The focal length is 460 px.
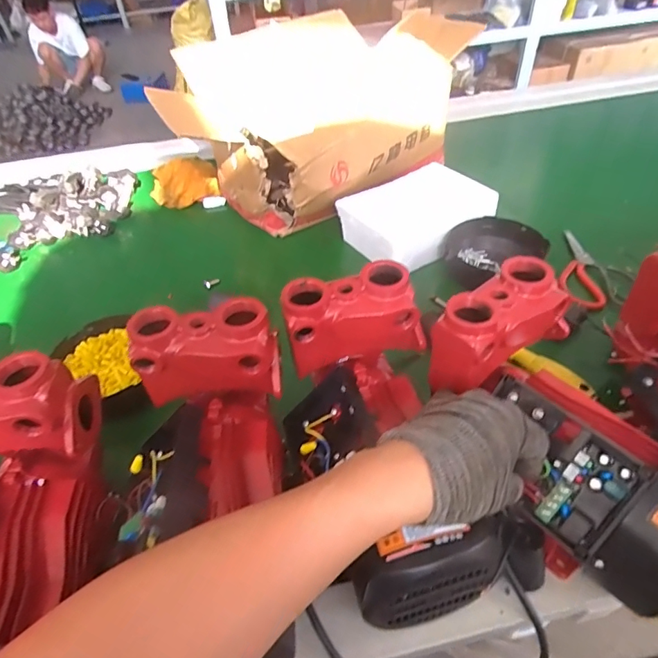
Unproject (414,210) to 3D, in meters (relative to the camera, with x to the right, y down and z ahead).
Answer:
(0.140, -0.195, 0.745)

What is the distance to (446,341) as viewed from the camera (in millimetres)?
372

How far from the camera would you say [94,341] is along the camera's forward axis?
601mm

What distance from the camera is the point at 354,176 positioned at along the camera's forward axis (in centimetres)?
73.6

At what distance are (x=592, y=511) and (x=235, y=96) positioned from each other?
2.646 ft

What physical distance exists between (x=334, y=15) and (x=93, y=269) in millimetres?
696

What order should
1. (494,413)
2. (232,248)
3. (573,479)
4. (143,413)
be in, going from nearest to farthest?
(494,413)
(573,479)
(143,413)
(232,248)

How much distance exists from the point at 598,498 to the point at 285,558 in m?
0.24

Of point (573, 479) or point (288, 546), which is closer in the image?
point (288, 546)

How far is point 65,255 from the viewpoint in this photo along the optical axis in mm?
832

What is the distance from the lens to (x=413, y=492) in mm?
272

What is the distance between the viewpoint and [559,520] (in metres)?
0.35

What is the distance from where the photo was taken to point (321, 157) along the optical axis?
683 mm

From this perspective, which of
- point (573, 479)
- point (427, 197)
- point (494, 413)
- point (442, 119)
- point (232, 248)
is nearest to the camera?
point (494, 413)

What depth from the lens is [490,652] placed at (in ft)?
2.58

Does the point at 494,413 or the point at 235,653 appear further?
the point at 494,413

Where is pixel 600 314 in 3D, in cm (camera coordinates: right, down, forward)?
(37.5, -2.0, 62.9)

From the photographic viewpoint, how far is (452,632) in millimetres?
393

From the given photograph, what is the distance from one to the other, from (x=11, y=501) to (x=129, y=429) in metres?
0.17

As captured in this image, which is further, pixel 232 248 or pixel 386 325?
pixel 232 248

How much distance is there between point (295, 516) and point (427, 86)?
832 mm

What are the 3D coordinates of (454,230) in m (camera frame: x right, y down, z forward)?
(0.196, -0.154, 0.715)

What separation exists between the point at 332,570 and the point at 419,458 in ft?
0.27
